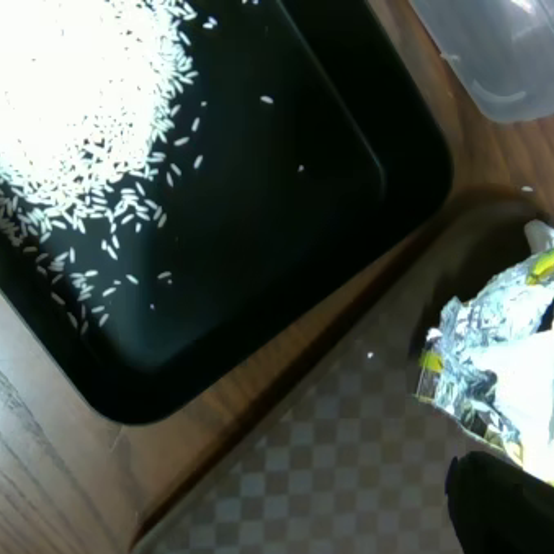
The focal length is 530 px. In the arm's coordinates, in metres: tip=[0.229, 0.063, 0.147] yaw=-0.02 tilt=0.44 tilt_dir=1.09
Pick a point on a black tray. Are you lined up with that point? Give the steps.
Black tray: pixel (278, 229)
Where the gripper would land: (130, 345)
Offset right in the image ≈ 0.069 m
Offset up in the image ≈ 0.054 m
Image right, in the arm's axes = (cos(yaw), sin(yaw)) = (cos(-0.02), sin(-0.02)) = (1.000, -0.020)
Image up, in the arm's axes = (-sin(yaw), cos(yaw)) = (0.020, 1.000)
Move = offset right · image right + offset up · image up = 0.069 · (1.000, -0.020) + 0.054 · (0.020, 1.000) = (0.070, 0.053) m
Target = tip + move = (0.229, 0.063) + (0.070, 0.053) = (0.299, 0.116) m
Length of the move = √(0.070² + 0.053²) = 0.088 m
Lined up (within 0.02 m)? 0.088 ≥ 0.02, so no
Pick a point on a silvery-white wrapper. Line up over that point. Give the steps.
Silvery-white wrapper: pixel (520, 384)
Where the gripper would land: (130, 345)
Offset right in the image ≈ 0.182 m
Offset up in the image ≈ -0.018 m
Image right, in the arm's axes = (cos(yaw), sin(yaw)) = (cos(-0.02), sin(-0.02)) = (1.000, -0.020)
Image up, in the arm's axes = (-sin(yaw), cos(yaw)) = (0.020, 1.000)
Move = offset right · image right + offset up · image up = 0.182 · (1.000, -0.020) + (-0.018) · (0.020, 1.000) = (0.182, -0.022) m
Target = tip + move = (0.229, 0.063) + (0.182, -0.022) = (0.411, 0.041) m
Length of the move = √(0.182² + (-0.022)²) = 0.183 m
Lined up before moving (within 0.02 m)? 0.183 ≥ 0.02, so no
